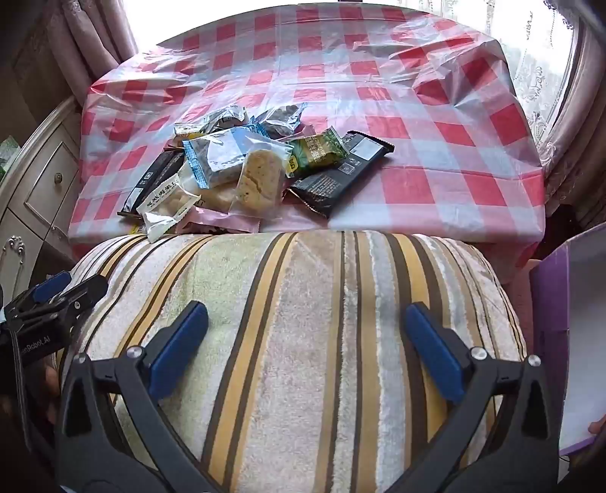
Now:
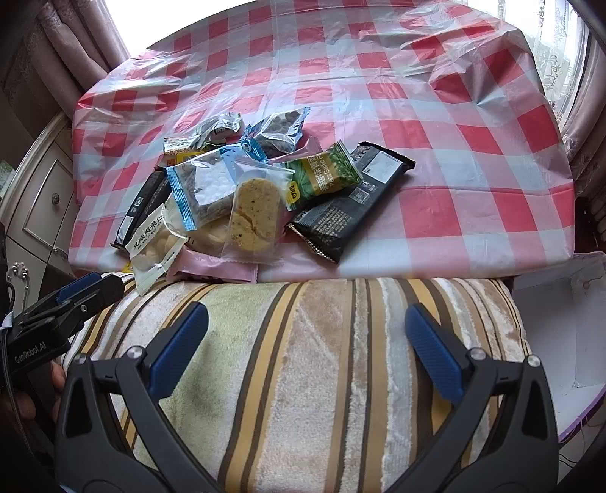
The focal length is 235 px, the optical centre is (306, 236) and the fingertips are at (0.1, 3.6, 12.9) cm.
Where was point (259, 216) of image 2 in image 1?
[264, 179]
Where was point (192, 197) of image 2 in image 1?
[206, 164]
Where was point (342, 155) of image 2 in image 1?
[333, 137]
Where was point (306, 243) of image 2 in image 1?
[301, 202]
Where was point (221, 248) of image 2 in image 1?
[229, 206]
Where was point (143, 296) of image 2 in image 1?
[153, 243]
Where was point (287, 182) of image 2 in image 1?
[288, 155]
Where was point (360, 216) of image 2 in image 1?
[347, 183]
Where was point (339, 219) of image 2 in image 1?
[330, 184]
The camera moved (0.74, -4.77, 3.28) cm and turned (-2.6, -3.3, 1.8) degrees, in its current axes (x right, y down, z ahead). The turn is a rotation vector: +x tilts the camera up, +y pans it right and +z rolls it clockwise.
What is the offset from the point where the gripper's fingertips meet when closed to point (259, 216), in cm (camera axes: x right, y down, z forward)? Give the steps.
Same point in image 1: (264, 179)
Lens distortion: small
Without the rotation = (264, 179) rotated by (2.6, 3.3, -1.8) degrees = (275, 169)
Disparity in y = 169 - 216 = -47 px
Pixels from centre = 169 - 236 = -67 px
Depth = (focal length × move down - pixels from centre × move ahead) / disparity = (235 × (-4.77) - (-67) × 3.28) / (-47) = (-1120.95 - (-219.76)) / (-47) = -901.19 / (-47) = 19.2 cm
Right of the camera = (x - centre x) × depth / focal length = (259 - 306) × 19.2 / 235 = -3.8 cm
Down from the camera = (y - centre y) × depth / focal length = (216 - 236) × 19.2 / 235 = -1.6 cm
Offset = (right, down, depth) - fingertips = (-3.8, -1.6, 19.2) - (0.1, 3.6, 12.9) = (-3.9, -5.2, 6.3) cm
Between the fingers? no
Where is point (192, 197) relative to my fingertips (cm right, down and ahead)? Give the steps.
Same point in image 1: (206, 164)
Lens distortion: too large to triangulate
Depth by eye ≈ 19.0 cm
Right of the camera ≈ -10.2 cm
Down from the camera ≈ -3.5 cm
Offset = (right, down, depth) - fingertips = (-10.2, -3.5, 19.0) - (0.1, 3.6, 12.9) = (-10.3, -7.1, 6.1) cm
Between the fingers? no
